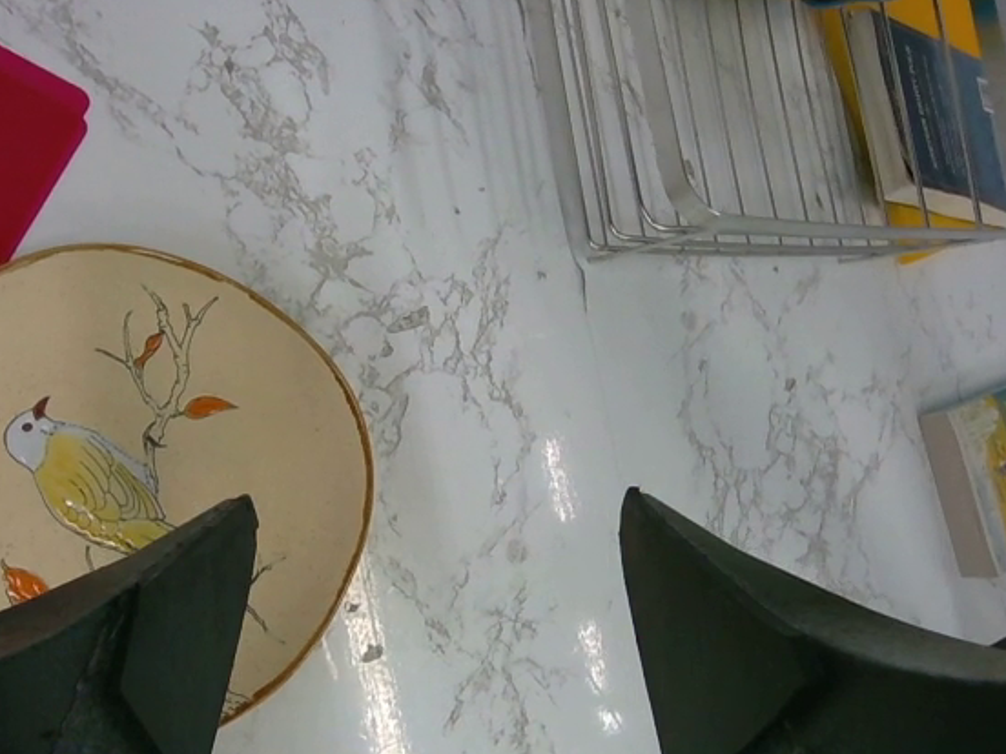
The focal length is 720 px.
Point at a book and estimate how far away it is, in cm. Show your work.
Pixel: (968, 438)
Edges: (967, 403), (967, 576)
Apparent size = 576 − 403 = 173 px
Real size ≈ 13.3 cm
Depth = focal length × real size ÷ apparent size = 720 × 13.3 ÷ 173 = 55.4 cm
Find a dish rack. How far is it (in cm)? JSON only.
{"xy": [697, 124], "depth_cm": 48.5}
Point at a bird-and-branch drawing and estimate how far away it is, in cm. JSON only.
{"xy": [101, 492], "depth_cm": 29.3}
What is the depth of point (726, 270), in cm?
48.0
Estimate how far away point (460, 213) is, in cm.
39.7
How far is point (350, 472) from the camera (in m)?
0.33
